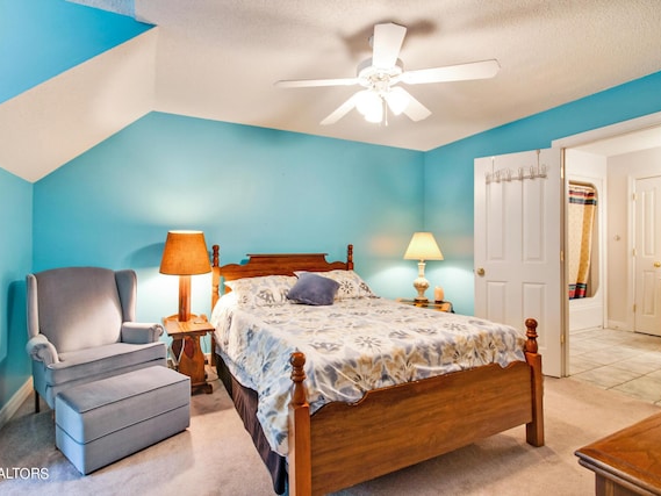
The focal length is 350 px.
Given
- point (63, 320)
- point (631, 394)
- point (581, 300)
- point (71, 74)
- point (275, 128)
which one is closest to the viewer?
point (71, 74)

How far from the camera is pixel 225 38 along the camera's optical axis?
218 centimetres

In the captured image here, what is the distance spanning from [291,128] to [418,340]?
2.82 meters

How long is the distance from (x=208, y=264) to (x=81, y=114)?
1.44 metres

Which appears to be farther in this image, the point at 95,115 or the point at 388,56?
the point at 95,115

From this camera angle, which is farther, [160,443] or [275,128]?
[275,128]

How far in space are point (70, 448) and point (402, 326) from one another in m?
2.01

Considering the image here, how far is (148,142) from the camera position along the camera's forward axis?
10.7 ft

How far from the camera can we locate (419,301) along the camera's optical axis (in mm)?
4028

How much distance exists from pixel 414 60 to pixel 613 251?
4.85 metres

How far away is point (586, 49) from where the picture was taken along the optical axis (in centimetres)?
243

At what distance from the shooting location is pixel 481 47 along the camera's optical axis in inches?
92.9

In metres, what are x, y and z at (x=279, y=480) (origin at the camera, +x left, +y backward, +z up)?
(0.24, -1.64, -1.10)

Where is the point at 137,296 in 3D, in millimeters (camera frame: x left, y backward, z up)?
(1832, -3228, -463)

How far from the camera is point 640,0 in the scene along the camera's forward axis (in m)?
1.98

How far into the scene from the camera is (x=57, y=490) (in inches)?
65.7

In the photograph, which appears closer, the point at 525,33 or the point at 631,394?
the point at 525,33

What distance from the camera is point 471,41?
2.29 meters

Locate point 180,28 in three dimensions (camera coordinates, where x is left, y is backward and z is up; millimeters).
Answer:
(907, -2066, 1324)

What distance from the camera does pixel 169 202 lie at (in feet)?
11.0

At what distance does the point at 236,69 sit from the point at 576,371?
13.6 ft

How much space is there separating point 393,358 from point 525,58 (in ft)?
7.56

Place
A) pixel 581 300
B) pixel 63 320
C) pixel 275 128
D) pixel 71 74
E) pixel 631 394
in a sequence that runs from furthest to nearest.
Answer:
1. pixel 581 300
2. pixel 275 128
3. pixel 631 394
4. pixel 63 320
5. pixel 71 74
